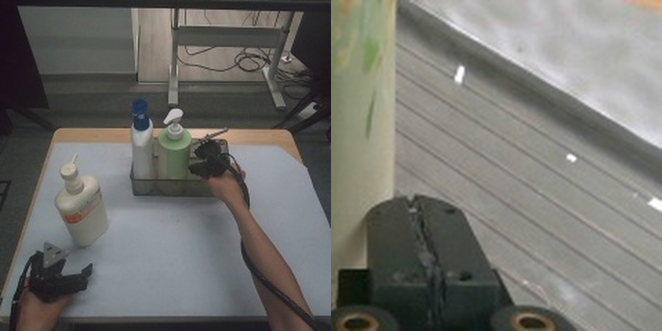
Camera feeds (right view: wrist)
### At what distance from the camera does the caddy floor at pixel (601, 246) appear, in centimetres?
It's 17.7 centimetres away.

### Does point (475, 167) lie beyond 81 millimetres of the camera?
yes

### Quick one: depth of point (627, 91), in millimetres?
187 millimetres.

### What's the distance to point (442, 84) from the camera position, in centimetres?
I'd estimate 19.6 centimetres.

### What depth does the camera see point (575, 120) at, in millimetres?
I'd say 197 millimetres.

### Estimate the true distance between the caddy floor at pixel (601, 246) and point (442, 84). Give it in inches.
About 3.1 inches, straight-line.

